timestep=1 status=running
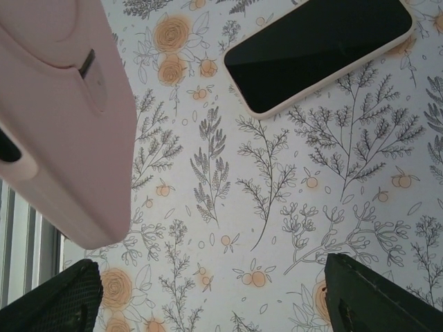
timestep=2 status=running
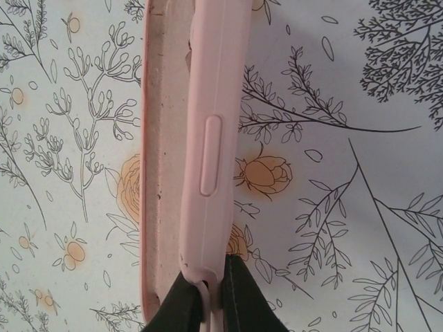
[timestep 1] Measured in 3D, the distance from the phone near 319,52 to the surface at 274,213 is 14.3 centimetres.
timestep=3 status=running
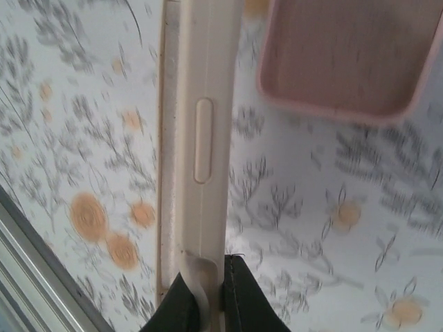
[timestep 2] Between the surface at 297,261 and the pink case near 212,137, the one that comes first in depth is the pink case near 212,137.
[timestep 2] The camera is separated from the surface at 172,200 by 11.7 centimetres.
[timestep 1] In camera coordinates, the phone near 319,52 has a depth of 25.5 centimetres.
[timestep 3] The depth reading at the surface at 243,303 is 6.3 centimetres.
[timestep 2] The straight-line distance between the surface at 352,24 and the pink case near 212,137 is 7.9 centimetres.
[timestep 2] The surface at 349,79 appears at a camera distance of 10.8 centimetres.
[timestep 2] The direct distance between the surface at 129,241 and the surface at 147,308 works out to 3.5 centimetres.
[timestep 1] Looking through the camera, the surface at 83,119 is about 7.5 centimetres away.
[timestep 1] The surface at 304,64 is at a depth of 25.7 centimetres.
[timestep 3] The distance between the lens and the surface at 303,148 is 16.4 centimetres.
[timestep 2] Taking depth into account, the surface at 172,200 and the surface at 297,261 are 5.9 centimetres apart.
